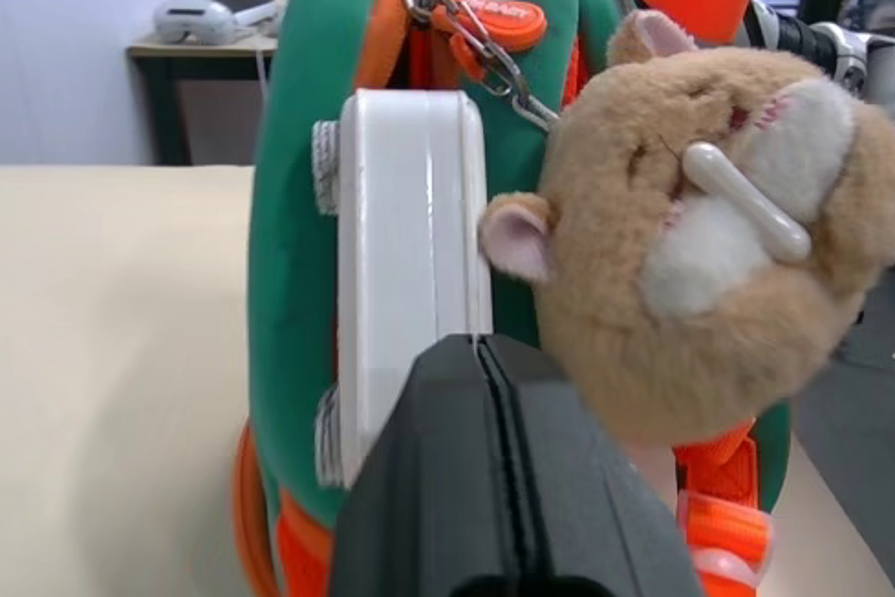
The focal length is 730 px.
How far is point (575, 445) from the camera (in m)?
0.07
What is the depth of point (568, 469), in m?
0.07
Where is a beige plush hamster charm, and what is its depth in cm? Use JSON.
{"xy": [700, 237], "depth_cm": 12.1}
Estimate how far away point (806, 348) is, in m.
0.12
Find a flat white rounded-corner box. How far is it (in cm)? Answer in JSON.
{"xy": [410, 262], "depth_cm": 12.0}
